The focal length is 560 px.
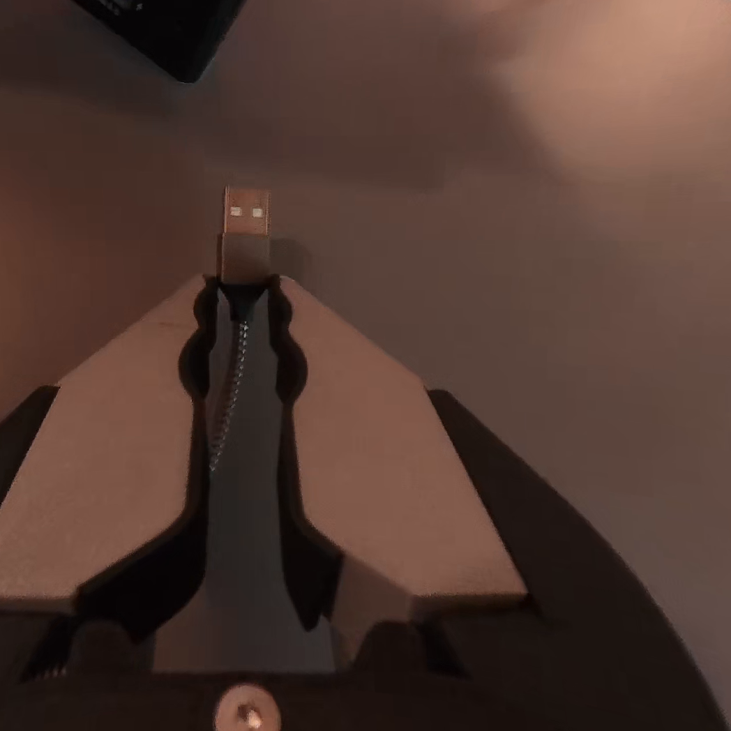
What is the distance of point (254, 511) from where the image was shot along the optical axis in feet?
0.49

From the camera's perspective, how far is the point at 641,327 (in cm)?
20.3

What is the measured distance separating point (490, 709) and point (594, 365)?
0.499 ft

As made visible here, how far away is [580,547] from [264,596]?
9.2cm

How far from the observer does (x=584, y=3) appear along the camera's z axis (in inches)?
8.99

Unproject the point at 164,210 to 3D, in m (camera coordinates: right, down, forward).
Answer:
(-0.061, -0.047, 0.156)

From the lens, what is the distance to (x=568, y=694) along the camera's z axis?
63 mm

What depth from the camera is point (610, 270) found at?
0.670 feet

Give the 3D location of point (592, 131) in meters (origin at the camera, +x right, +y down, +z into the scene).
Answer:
(0.075, -0.084, 0.215)

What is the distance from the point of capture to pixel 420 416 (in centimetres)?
9.5

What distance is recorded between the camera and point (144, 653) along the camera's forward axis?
0.13 m

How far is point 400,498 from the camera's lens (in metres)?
0.08

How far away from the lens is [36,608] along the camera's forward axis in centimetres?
5.8

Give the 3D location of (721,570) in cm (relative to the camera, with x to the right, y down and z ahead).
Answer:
(9.7, 5.8, 19.3)
